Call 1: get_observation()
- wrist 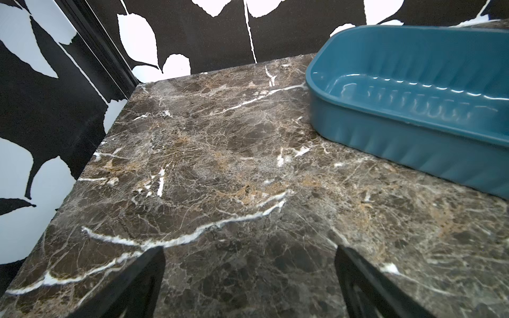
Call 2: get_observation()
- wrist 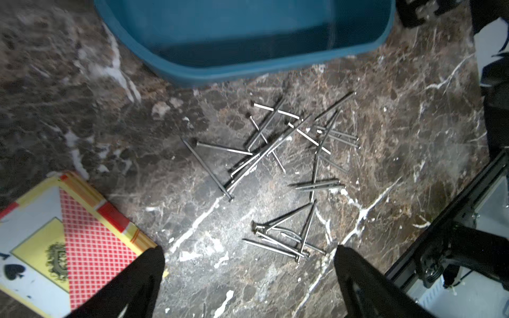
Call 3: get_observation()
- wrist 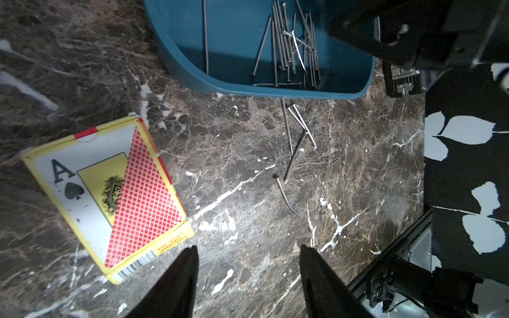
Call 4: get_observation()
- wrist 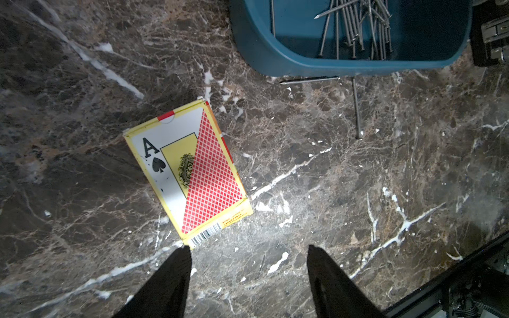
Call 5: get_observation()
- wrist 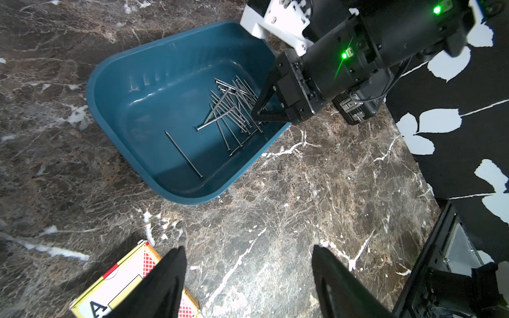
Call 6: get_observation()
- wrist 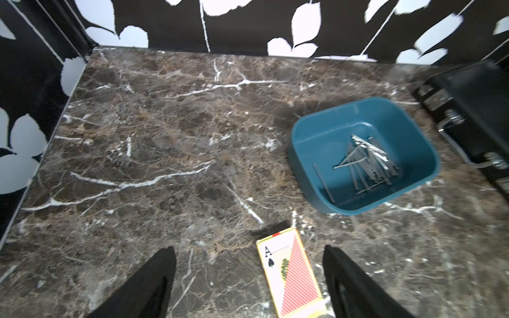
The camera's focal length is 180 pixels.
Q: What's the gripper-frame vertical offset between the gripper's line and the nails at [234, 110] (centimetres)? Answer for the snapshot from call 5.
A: 1.6 cm up relative to the gripper axis.
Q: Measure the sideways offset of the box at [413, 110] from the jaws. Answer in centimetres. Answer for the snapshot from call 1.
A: It's 20.8 cm to the right.
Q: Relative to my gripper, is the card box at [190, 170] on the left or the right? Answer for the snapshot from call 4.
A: My answer: left.
